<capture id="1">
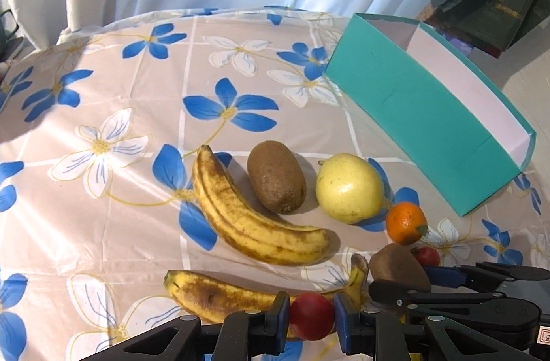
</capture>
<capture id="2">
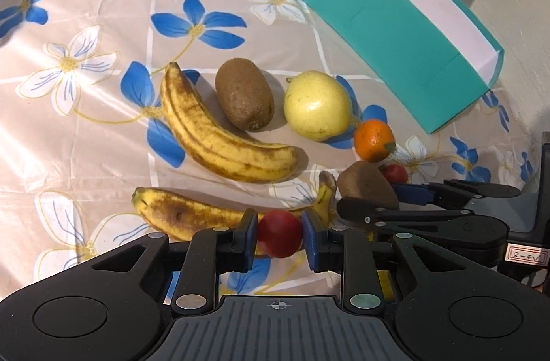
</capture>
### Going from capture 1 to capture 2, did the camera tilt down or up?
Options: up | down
down

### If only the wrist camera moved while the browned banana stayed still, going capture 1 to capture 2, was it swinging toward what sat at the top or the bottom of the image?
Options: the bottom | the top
the bottom

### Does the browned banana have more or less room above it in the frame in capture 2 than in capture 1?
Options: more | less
less

